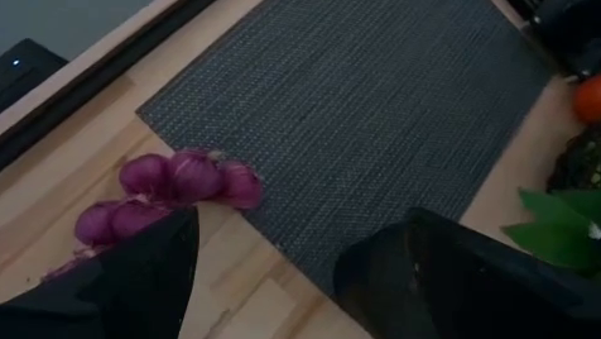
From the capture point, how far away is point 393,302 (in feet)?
1.199

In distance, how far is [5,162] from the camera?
13.50 inches

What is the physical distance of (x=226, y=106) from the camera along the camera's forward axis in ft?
1.412

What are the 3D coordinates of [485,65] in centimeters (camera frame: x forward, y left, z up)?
(57.9, -25.5, 14.5)

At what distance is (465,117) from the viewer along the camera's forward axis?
1.801ft

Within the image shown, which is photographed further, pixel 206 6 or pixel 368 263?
pixel 206 6

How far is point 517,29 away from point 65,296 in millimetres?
697

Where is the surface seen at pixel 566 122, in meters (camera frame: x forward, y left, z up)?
(0.620, -0.388, 0.070)

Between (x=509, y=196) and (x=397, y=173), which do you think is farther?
(x=509, y=196)

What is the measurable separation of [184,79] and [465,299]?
38.7 cm

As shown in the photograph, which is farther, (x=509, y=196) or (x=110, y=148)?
(x=509, y=196)

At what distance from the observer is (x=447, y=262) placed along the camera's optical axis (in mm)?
90

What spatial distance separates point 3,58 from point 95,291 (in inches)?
31.38

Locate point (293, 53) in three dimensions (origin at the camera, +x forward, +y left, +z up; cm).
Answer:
(47.0, 0.9, 13.4)

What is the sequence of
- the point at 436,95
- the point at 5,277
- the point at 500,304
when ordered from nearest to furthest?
1. the point at 500,304
2. the point at 5,277
3. the point at 436,95

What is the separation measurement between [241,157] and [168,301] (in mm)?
351

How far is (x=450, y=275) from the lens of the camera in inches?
3.53

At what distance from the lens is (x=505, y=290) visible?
7.3 cm

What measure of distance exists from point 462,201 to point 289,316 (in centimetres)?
26.1

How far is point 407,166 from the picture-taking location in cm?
50.1

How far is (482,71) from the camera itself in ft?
1.886

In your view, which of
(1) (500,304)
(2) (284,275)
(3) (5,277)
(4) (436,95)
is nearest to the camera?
(1) (500,304)

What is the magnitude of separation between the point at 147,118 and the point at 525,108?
511mm
